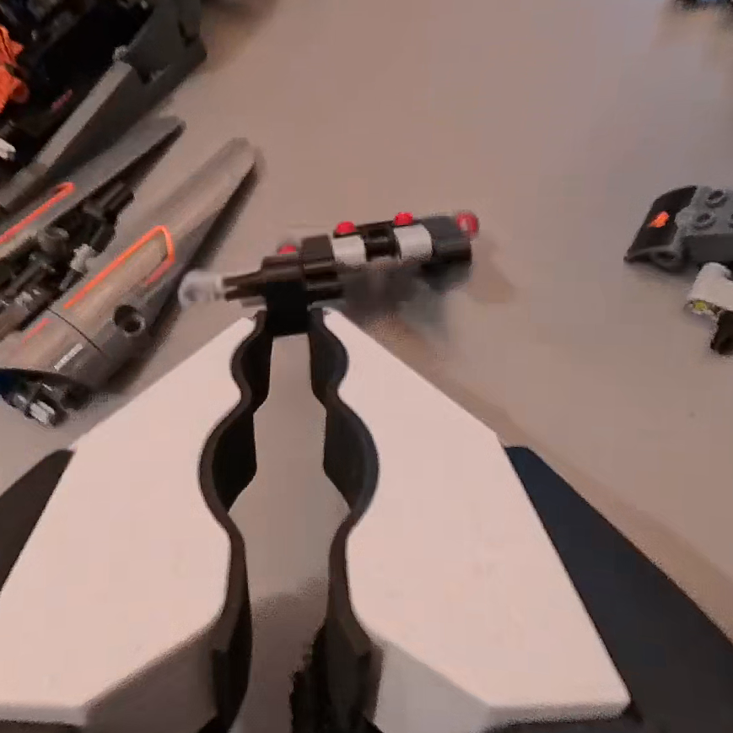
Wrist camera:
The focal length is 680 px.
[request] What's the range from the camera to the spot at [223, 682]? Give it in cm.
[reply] approximately 7.0 cm
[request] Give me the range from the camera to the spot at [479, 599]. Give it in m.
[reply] approximately 0.074 m
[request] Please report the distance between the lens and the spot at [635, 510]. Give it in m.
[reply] approximately 0.166 m
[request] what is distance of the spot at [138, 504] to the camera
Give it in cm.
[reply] approximately 8.2 cm
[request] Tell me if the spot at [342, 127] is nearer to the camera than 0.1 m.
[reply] nope
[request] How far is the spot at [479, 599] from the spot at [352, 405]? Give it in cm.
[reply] approximately 3.8 cm
